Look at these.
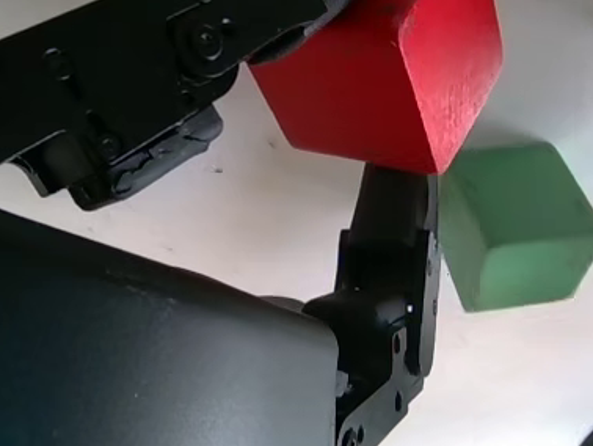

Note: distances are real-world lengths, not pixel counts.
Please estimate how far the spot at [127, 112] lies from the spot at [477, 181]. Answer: The distance is about 15.9 centimetres.
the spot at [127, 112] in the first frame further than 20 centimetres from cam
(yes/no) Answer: no
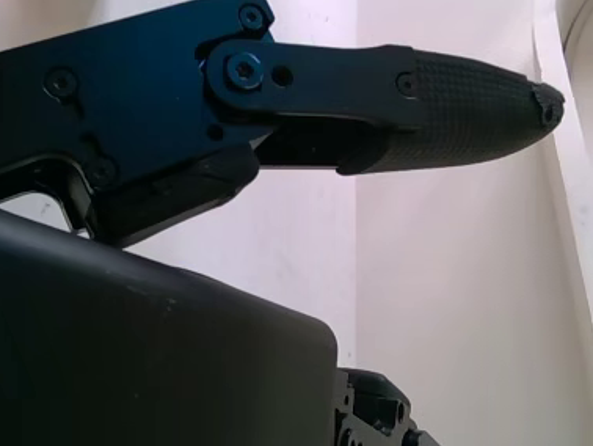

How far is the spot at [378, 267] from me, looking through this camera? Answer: Close to 54.7 centimetres.
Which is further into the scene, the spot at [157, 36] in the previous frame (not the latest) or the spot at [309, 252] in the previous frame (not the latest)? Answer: The spot at [309, 252] in the previous frame (not the latest) is farther.
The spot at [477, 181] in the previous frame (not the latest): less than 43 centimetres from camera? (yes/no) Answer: yes
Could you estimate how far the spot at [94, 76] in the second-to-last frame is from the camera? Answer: Roughly 8.1 centimetres from the viewpoint.
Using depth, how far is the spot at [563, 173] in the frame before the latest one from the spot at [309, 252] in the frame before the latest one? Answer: Approximately 10.1 centimetres.
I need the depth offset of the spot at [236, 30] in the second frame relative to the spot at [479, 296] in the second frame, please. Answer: -41.1 centimetres.
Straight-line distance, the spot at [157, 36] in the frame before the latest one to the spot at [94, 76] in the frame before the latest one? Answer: Best guess: 1.1 centimetres.
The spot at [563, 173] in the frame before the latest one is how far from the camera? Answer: Depth: 21.8 centimetres.
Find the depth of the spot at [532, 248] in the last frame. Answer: Close to 49.1 centimetres.
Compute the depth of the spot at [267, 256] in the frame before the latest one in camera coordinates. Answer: 25.7 centimetres, roughly.
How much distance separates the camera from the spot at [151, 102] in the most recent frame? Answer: About 8.2 centimetres.
